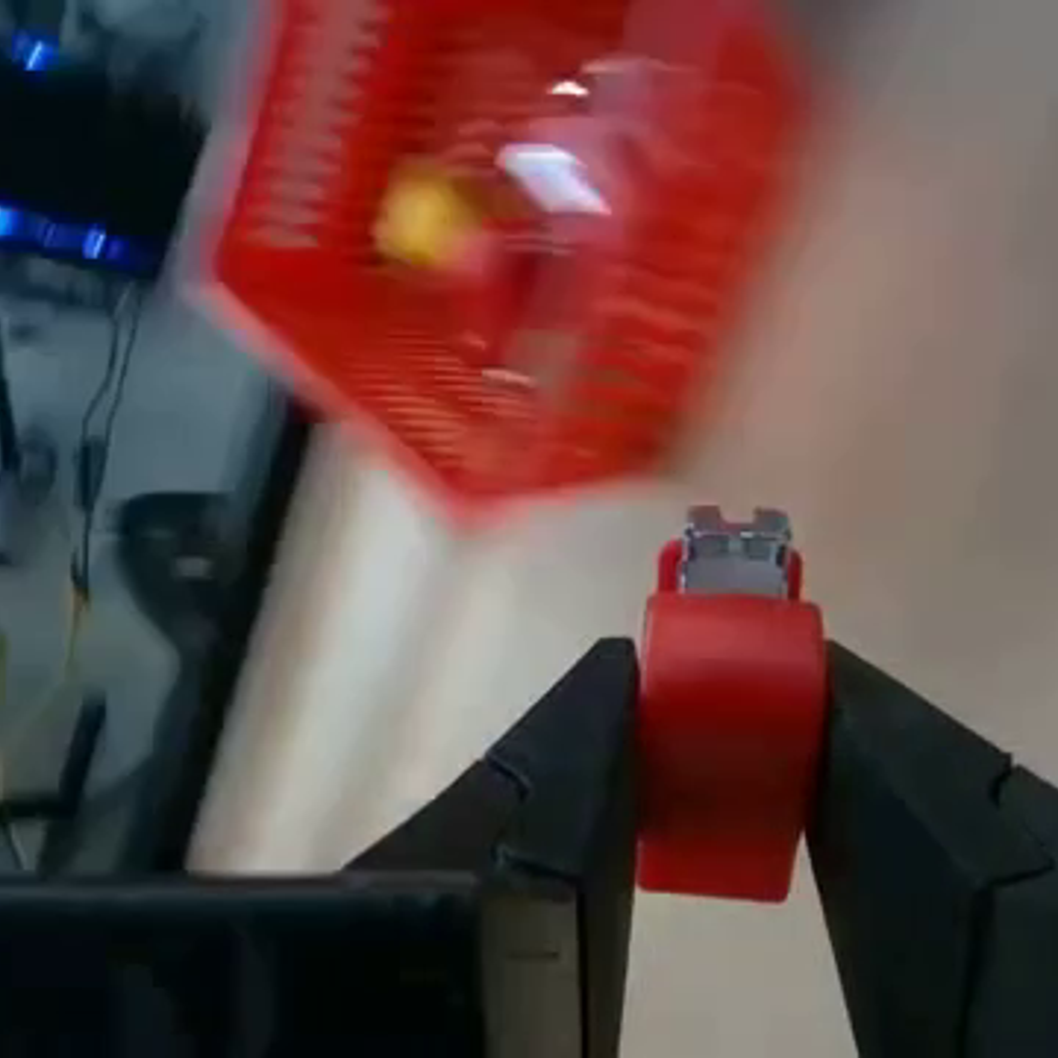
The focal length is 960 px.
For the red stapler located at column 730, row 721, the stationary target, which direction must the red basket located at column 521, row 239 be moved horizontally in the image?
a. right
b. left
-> a
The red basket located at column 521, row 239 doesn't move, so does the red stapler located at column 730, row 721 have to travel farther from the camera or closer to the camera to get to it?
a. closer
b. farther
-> b
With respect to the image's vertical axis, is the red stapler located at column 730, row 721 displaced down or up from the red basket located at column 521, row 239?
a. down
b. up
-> a
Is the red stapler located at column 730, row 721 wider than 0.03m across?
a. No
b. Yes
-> a
